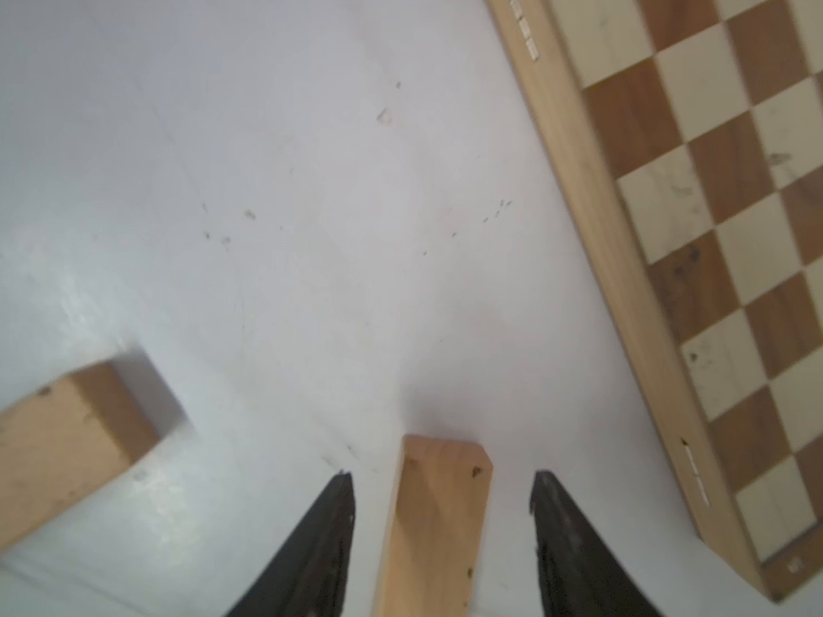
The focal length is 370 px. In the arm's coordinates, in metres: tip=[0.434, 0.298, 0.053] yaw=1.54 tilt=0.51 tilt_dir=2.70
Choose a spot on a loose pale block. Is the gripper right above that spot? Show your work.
Loose pale block: at (440, 531)
Spot straight below the gripper: (432, 472)
Gap right in the picture ≈ 0.002 m
Gap up in the picture ≈ -0.016 m
Picture right, in the arm's axes = (cos(yaw), sin(yaw)) = (cos(1.54), sin(1.54)) = (0.031, 1.000)
Picture up, in the arm's axes = (-sin(yaw), cos(yaw)) = (-1.000, 0.031)
Move = gap right * picture right + gap up * picture up = 0.002 * (0.031, 1.000) + (-0.016) * (-1.000, 0.031) = (0.016, 0.002) m
New position = tip + move = (0.434, 0.298) + (0.016, 0.002) = (0.450, 0.300) m
Length of the move = sqrt(0.016^2 + 0.002^2) = 0.016 m
Lined up (within 0.02 m)? 0.016 < 0.02, so yes
